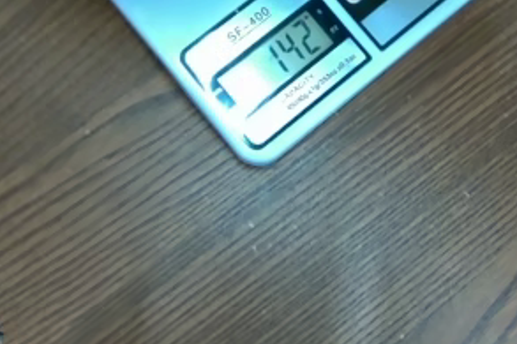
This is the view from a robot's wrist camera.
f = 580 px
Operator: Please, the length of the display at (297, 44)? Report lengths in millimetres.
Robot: 51 mm.
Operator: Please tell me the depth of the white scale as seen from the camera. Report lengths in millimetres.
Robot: 260 mm.
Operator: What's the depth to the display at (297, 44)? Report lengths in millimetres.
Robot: 259 mm.
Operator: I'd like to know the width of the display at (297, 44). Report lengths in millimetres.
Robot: 20 mm.
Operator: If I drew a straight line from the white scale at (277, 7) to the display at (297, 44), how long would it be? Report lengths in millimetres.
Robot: 19 mm.
